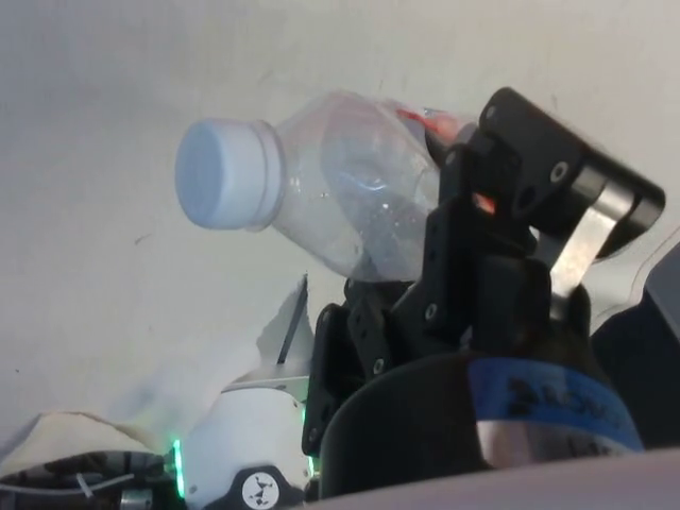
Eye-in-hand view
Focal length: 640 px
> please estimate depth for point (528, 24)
Approx. 443 millimetres
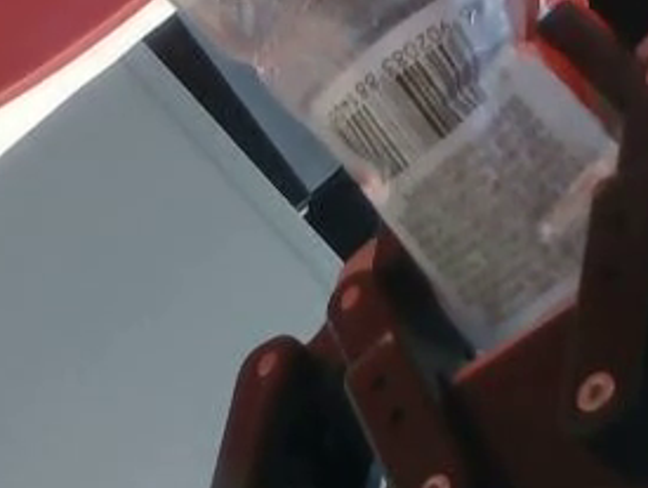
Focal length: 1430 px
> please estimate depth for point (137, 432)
Approx. 1267 millimetres
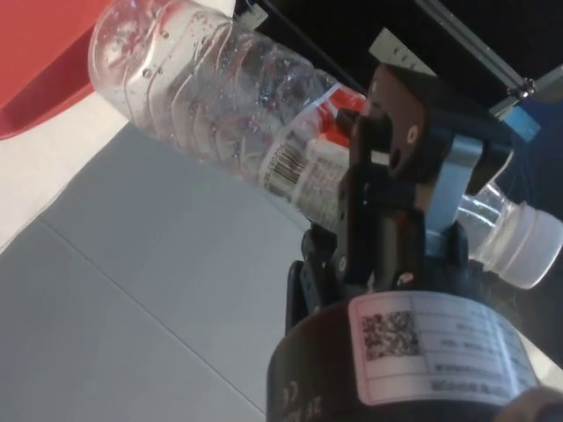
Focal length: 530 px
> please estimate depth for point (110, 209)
Approx. 1235 millimetres
